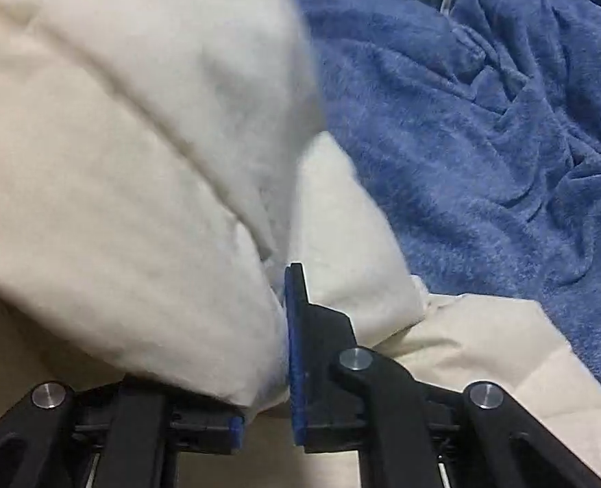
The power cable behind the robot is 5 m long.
Query: How far away does the blue fleece blanket at (543, 151) sit from the point where this was shot?
Result: approximately 0.43 metres
Query: please estimate depth for the point at (88, 233)
Result: approximately 0.07 metres
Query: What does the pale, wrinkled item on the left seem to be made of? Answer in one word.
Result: Fabric
Query: Work out whether the point at (398, 38) or the point at (123, 199) is the more distant one.
Result: the point at (398, 38)
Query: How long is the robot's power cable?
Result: 5 m
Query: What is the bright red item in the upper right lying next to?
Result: It's blue, not red.
Query: What's the distance from my viewpoint to the point at (55, 98)?
Result: approximately 0.07 metres
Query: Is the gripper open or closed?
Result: Nearly closed
